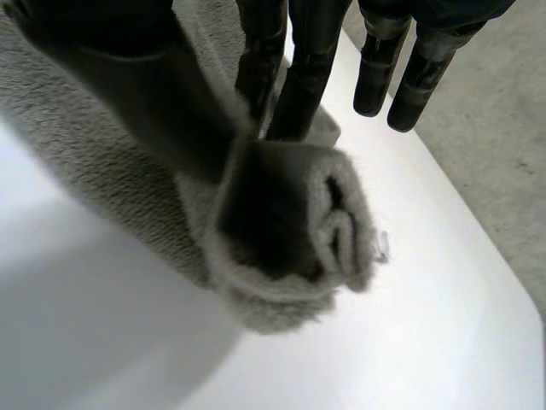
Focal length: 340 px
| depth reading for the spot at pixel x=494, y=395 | 0.314 m |
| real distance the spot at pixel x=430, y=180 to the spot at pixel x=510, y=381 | 0.291 m |
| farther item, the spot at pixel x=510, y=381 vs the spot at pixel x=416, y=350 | the spot at pixel x=510, y=381 |
